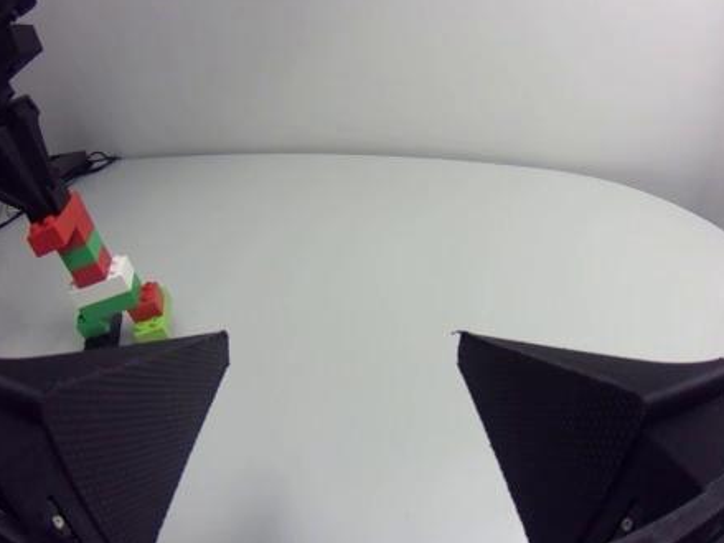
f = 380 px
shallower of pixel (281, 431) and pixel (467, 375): pixel (467, 375)
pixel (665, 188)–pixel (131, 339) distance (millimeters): 946
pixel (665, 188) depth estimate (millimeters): 580
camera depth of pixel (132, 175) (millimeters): 753
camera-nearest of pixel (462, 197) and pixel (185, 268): pixel (185, 268)
